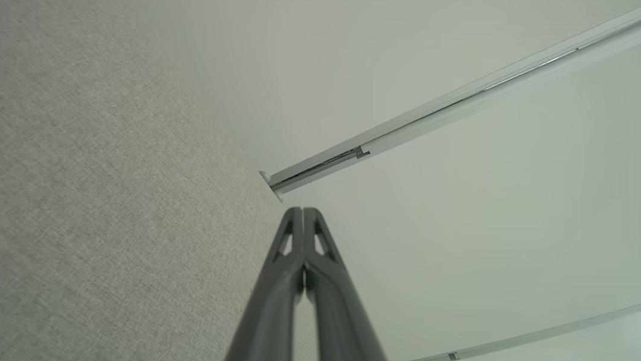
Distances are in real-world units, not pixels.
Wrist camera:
Judging from the image, how far is pixel column 10, row 234 from pixel column 362, row 115? Reply in plain English.
Answer:
Straight line: 65.1cm.
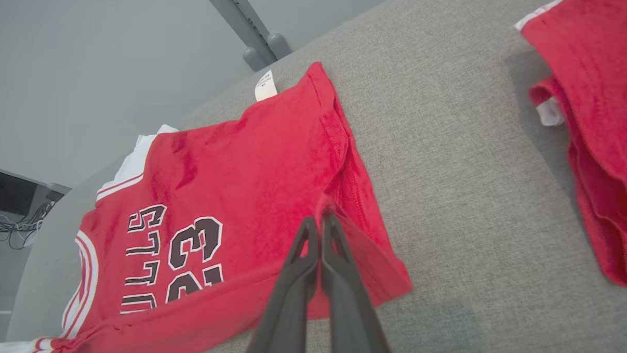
Judging from the image, how far is pixel column 195, row 337 from pixel column 493, row 198? Reply in plain English.
Answer:
Straight line: 23.8cm.
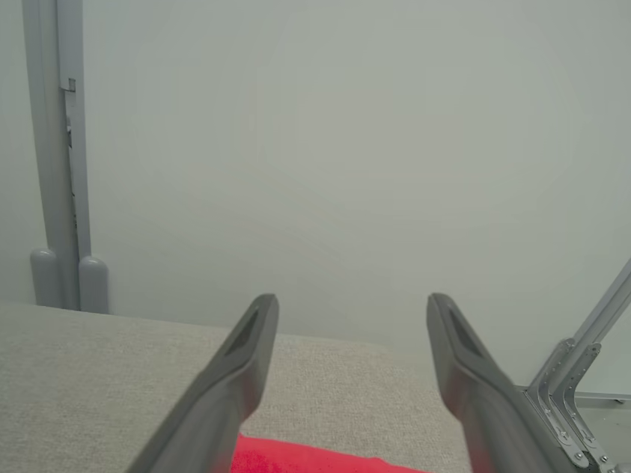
Judging from the image, how far is pixel column 2, row 243 from pixel column 370, row 165? Reply in plain English.
Answer:
Straight line: 57.5cm.
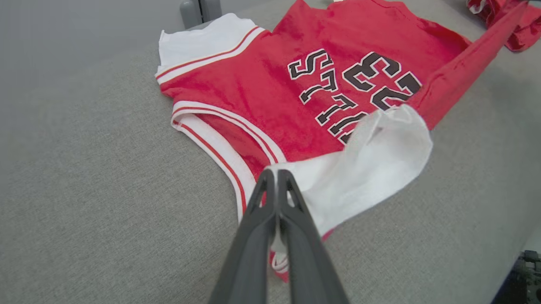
Judging from the image, how far is pixel column 529, row 257 from pixel column 529, row 53? Reply in plain English.
Answer:
Straight line: 40.9cm.
